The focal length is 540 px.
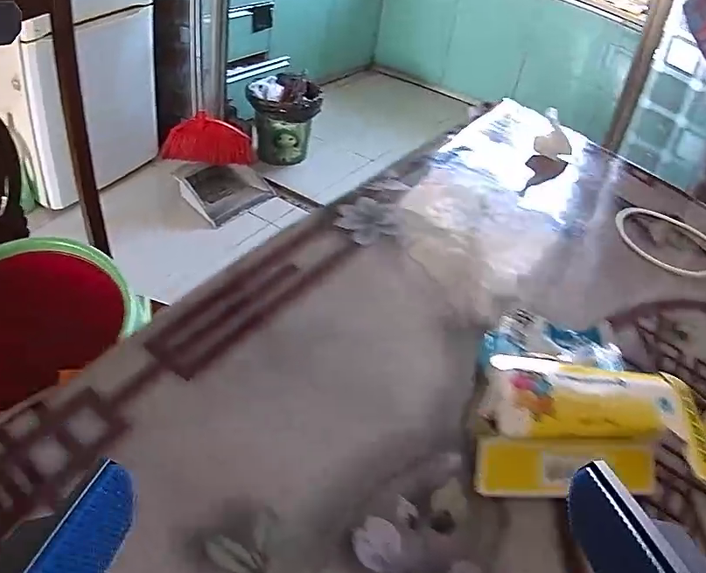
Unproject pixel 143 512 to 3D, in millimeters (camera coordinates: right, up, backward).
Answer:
(-104, -110, -235)

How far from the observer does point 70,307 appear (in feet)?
1.724

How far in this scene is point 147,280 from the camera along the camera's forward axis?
1.434 meters

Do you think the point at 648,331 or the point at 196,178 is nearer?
the point at 648,331

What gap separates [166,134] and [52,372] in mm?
1515

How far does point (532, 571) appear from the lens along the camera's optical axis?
23.6cm

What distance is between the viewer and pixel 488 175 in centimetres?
53.5

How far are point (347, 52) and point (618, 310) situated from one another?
2567mm

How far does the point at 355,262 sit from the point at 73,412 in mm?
224

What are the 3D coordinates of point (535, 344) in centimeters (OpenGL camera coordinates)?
(12.2, -3.8, -34.4)

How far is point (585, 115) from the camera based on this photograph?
2.368 m

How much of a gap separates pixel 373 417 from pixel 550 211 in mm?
310

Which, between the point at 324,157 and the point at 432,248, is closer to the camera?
the point at 432,248

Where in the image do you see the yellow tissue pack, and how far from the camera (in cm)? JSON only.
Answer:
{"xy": [577, 420], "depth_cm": 25.4}

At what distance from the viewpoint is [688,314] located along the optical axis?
0.413 metres

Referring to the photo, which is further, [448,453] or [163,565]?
[448,453]

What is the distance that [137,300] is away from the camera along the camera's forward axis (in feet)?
1.491

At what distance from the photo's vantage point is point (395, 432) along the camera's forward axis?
29.3 cm
